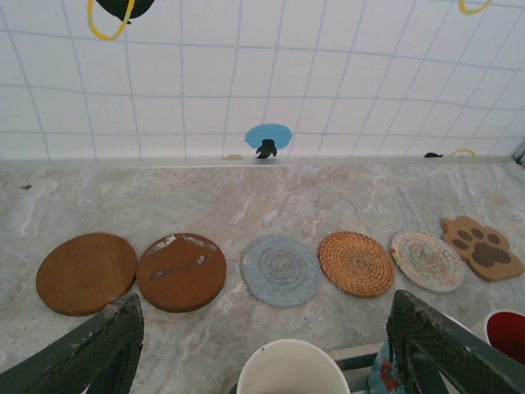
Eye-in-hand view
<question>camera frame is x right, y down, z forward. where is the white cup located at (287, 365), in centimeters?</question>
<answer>(2.2, 14.0, 26.8)</answer>
